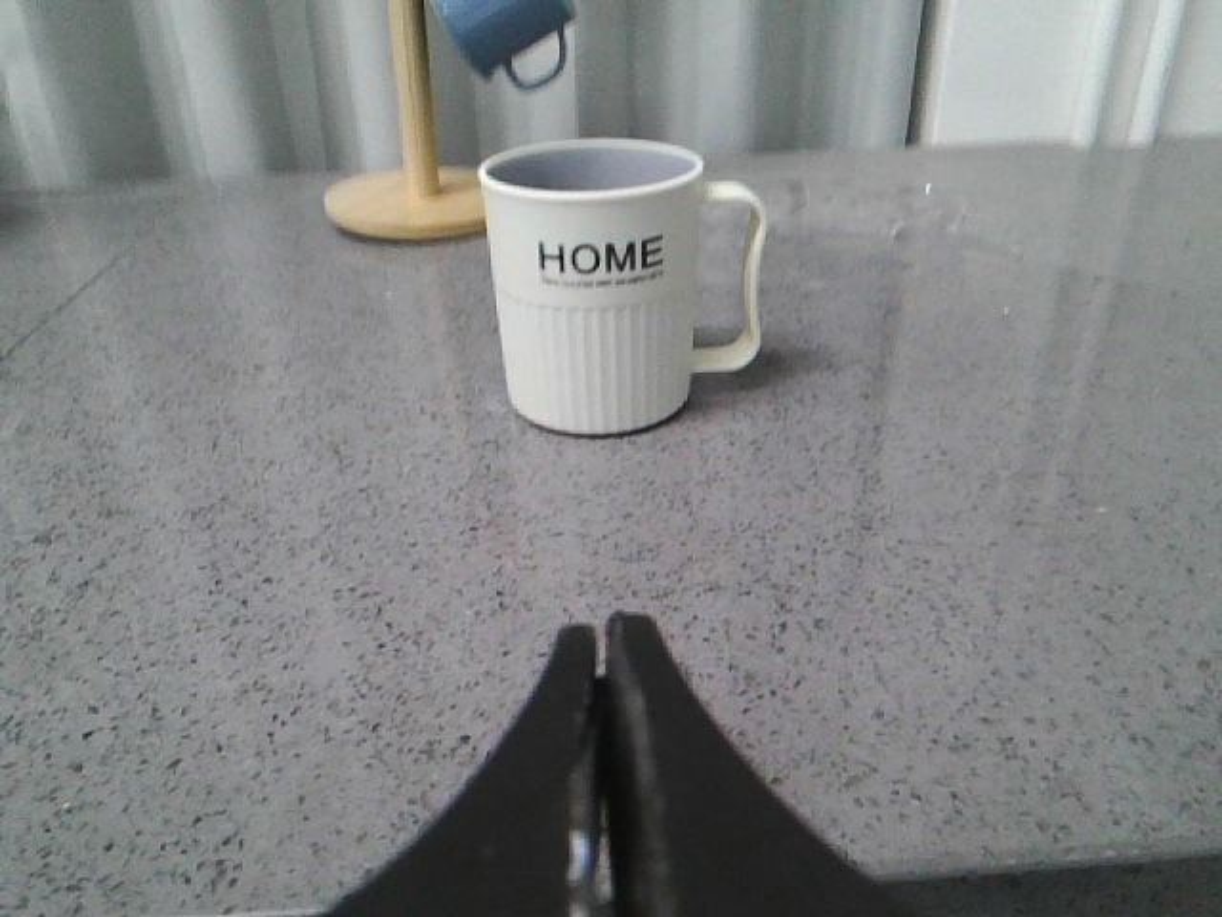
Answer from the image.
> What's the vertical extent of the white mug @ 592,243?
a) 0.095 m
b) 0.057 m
a) 0.095 m
